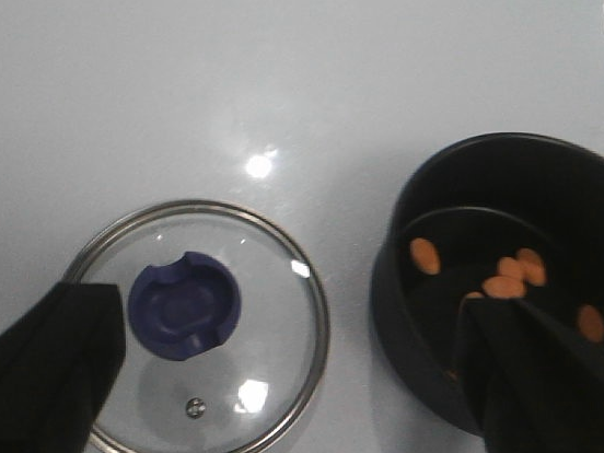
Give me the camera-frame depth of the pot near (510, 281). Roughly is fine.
37 centimeters.

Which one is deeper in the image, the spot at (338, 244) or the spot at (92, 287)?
The spot at (338, 244).

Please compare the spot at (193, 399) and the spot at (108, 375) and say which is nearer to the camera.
The spot at (108, 375).

